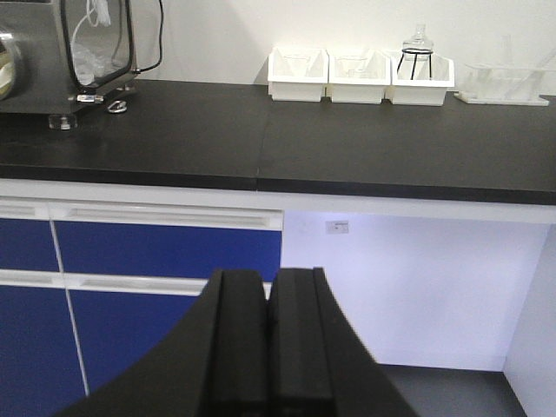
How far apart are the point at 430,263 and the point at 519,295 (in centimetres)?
26.2

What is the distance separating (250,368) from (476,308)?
1.28 m

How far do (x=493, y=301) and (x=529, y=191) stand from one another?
25.69 inches

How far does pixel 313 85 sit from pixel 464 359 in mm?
908

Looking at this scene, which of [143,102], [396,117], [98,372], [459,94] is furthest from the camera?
[459,94]

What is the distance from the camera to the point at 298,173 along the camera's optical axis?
67.7cm

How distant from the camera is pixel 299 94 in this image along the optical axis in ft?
3.70

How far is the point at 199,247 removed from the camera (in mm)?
741

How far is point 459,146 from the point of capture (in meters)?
0.82

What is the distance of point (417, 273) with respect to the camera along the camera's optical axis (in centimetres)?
115.1

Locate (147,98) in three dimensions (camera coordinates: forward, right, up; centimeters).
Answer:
(111.2, -31.1, 23.6)

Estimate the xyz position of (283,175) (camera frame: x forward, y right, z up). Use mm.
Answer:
(668, 25, 23)

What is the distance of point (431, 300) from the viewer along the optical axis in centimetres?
118.5

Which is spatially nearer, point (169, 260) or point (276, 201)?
point (276, 201)

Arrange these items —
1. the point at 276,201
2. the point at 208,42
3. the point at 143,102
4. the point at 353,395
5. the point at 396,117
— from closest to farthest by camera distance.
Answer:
the point at 353,395 → the point at 276,201 → the point at 396,117 → the point at 143,102 → the point at 208,42

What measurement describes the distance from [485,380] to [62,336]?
1.15 meters

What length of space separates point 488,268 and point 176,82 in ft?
3.35

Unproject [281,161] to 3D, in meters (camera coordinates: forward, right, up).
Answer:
(0.724, 0.024, 0.049)

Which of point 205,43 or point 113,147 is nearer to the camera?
point 113,147

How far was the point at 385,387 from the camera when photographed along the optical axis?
0.07 metres

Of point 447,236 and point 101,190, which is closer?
point 101,190

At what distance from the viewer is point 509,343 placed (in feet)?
4.03

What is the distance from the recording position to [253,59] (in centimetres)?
130.6
